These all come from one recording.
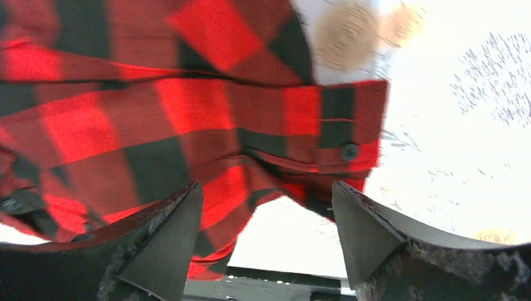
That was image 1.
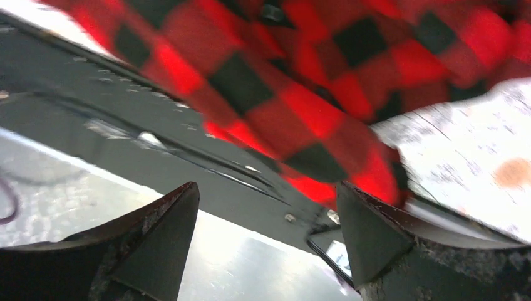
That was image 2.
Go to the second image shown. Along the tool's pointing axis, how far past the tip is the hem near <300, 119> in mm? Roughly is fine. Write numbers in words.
Fifty-four millimetres

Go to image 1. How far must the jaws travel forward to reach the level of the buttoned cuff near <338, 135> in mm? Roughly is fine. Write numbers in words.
Thirty-four millimetres

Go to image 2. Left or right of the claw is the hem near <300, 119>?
Right

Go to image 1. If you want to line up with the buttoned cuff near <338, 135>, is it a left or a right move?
Right

